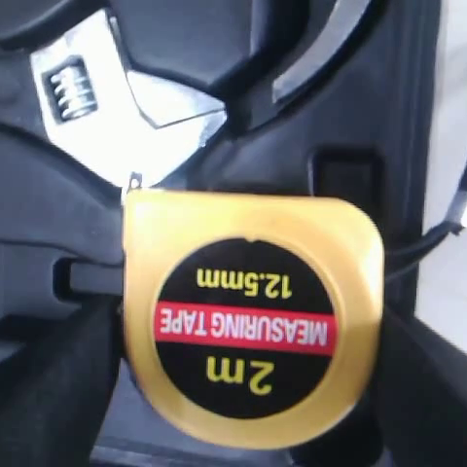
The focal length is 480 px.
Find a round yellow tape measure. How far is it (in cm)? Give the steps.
Pixel: (249, 316)
Endpoints: (124, 315), (378, 328)
Size in pixels = √((378 - 124)² + (328 - 315)²) = 254 px
True size ≈ 5.3 cm
Distance = focal length · true size / size in pixels = 480 · 5.3 / 254 = 10.0 cm
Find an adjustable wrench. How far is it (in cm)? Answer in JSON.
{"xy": [113, 107], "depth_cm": 14.5}
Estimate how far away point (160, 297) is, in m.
0.10
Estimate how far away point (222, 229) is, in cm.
9.9
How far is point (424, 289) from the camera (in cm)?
14.4
